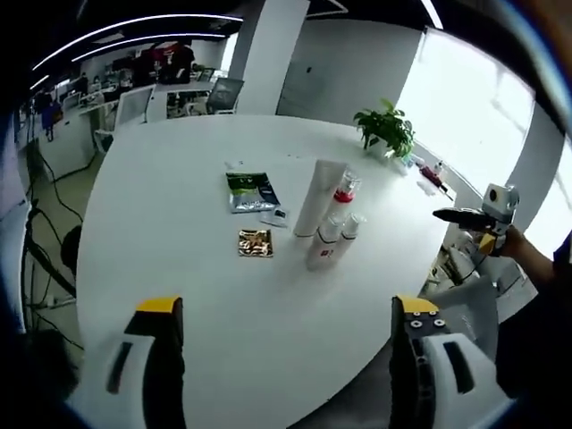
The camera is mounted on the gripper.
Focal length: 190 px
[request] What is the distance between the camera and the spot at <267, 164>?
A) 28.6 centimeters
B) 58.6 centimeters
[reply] B
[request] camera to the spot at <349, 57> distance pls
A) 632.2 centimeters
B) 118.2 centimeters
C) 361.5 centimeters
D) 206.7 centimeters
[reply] D
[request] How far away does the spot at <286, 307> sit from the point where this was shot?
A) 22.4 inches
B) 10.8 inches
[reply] B
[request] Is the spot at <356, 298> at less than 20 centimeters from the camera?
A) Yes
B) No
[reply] B
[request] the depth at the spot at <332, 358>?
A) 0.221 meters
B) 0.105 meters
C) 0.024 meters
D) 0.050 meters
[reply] A
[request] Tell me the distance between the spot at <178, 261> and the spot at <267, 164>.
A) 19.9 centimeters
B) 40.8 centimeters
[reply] B
